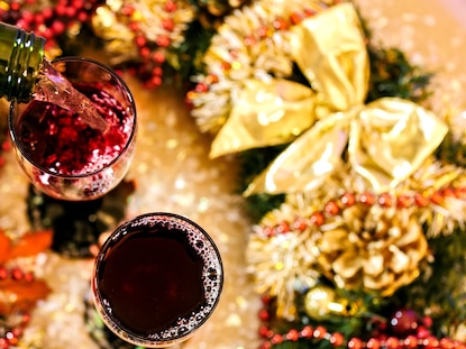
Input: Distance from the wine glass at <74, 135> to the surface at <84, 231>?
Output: about 116 mm
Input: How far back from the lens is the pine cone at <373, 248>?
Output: about 748 mm
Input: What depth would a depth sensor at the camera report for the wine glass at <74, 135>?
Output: about 728 mm
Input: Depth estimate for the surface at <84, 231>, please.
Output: about 825 mm
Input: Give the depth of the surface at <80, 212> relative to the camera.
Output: about 824 mm
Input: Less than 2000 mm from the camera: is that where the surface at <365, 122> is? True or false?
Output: true
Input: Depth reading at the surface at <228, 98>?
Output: about 790 mm
